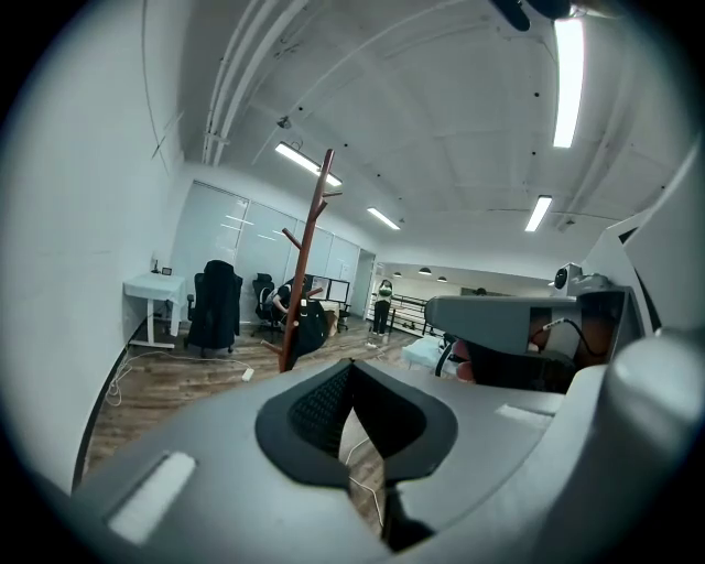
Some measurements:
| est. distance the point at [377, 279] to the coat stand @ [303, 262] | 18.0 feet |
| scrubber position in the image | not in the image |
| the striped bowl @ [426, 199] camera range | not found |
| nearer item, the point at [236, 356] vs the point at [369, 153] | the point at [236, 356] |
